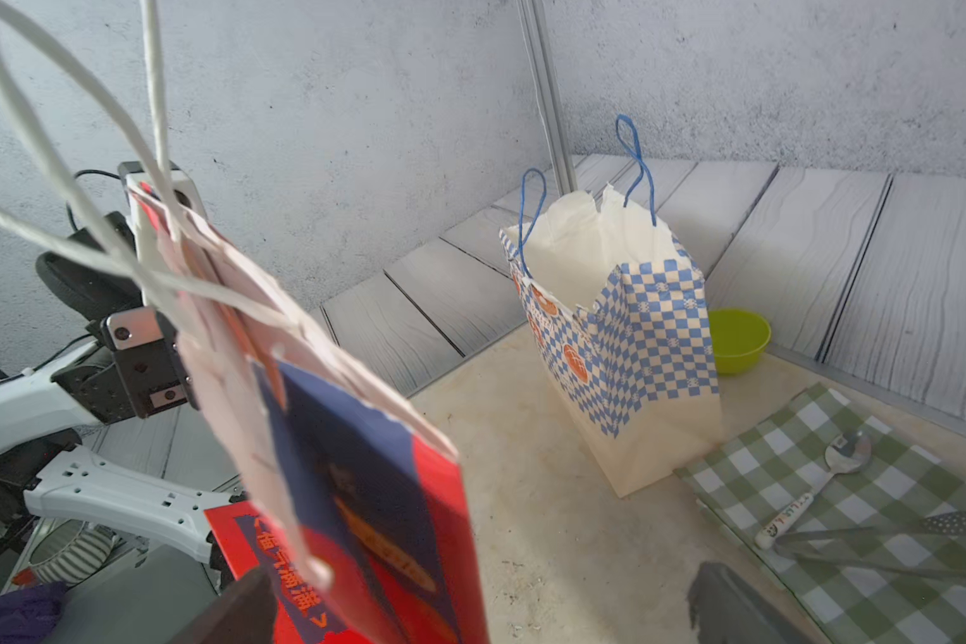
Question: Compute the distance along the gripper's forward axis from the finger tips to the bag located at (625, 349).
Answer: In the pointing direction, the distance still to close between the jaws and the bag located at (625, 349) is 13.4 inches.

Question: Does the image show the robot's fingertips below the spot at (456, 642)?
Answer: No.

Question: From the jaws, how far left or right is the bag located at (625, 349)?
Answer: Seen from the wrist camera, the bag located at (625, 349) is offset from the fingertips by 5.6 inches to the right.

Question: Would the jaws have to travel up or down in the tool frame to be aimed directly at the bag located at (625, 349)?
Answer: To aim directly at the bag located at (625, 349), the end effector must shift, in its own frame, down.

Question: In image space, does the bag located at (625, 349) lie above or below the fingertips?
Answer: The bag located at (625, 349) appears above the fingertips in the picture.

